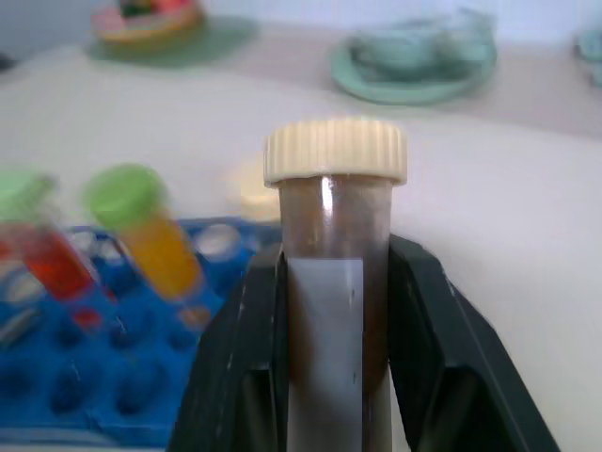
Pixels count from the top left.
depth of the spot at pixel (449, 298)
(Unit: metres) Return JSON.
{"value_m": 0.066}
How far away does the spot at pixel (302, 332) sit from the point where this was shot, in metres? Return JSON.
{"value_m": 0.078}
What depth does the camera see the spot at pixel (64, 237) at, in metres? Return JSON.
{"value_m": 0.203}
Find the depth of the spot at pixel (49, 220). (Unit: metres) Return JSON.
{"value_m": 0.193}
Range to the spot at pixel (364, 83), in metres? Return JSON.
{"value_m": 0.412}
